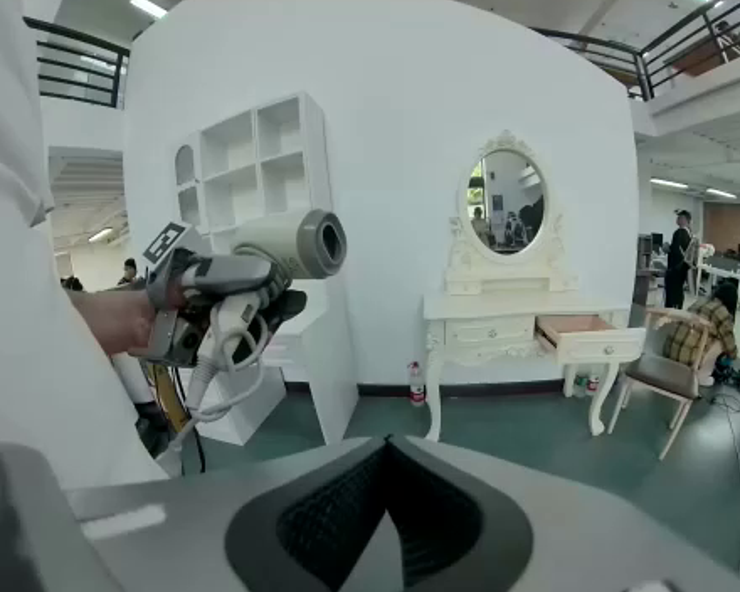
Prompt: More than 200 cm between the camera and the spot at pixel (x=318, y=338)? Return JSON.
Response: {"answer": false}

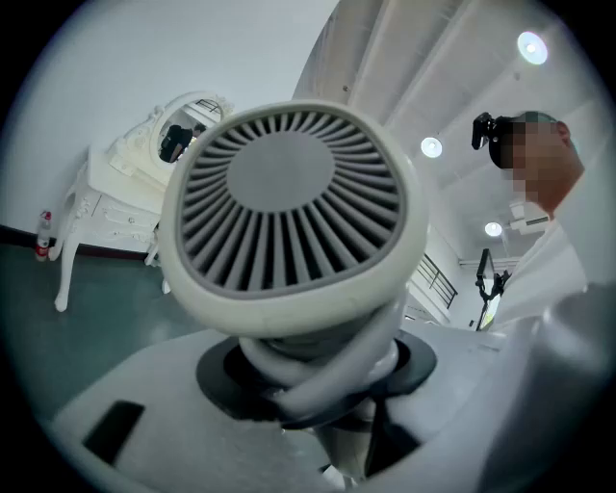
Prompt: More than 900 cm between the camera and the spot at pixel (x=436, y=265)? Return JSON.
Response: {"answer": false}

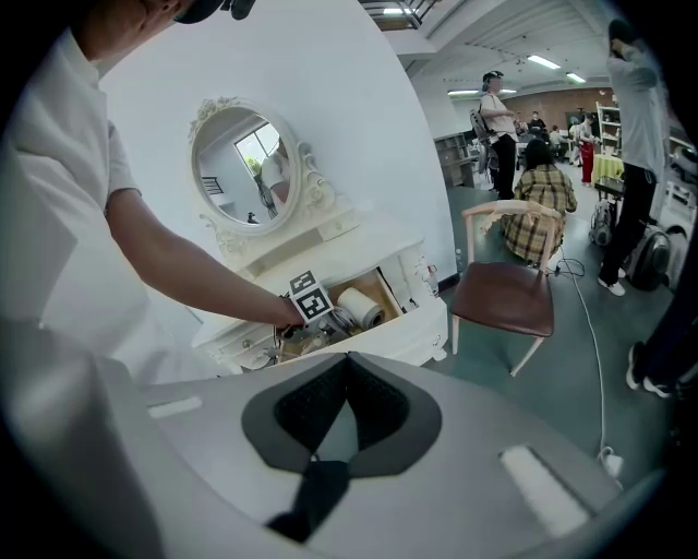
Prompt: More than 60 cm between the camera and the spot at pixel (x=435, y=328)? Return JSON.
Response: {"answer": false}

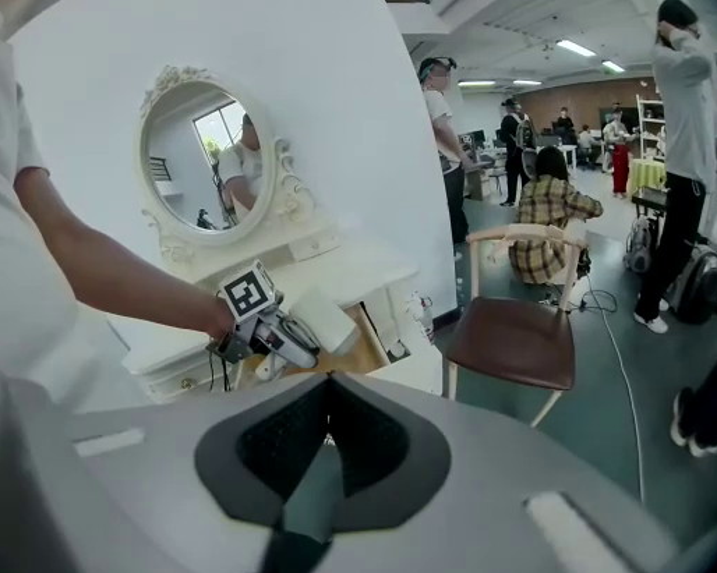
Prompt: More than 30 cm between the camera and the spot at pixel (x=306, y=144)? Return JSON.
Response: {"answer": true}

